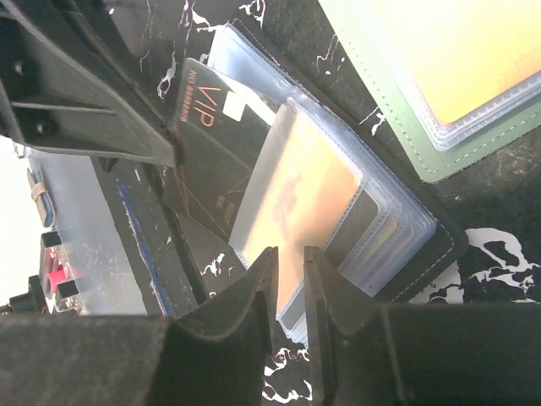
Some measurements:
Estimate the depth separation of the spot at pixel (65, 157) relative to the spot at pixel (149, 240). Report lengths in mm. Format: JSON
=> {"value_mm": 201}
Estimate depth: the spot at pixel (390, 122). Report lengths in mm. Format: JSON
=> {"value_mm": 125}
How far is the spot at pixel (407, 190) from where the picture was taken (mm)? Format: JSON
=> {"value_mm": 123}
If you stretched a string from the spot at pixel (65, 157) straight to the spot at pixel (149, 240), how long would it be (mm)? Format: JSON
=> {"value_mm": 294}
How far off is the spot at pixel (61, 293) from whoever took this picture (mm)? Format: JSON
=> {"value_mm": 728}
